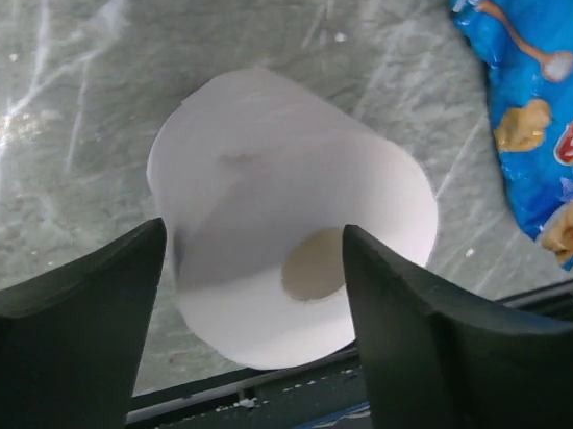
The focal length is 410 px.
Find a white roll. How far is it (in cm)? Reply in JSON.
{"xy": [262, 171], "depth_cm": 13.2}
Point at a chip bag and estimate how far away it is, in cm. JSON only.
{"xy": [527, 1], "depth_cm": 22.1}
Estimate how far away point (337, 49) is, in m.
0.23
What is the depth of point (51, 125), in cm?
19.8
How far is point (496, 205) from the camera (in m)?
0.35
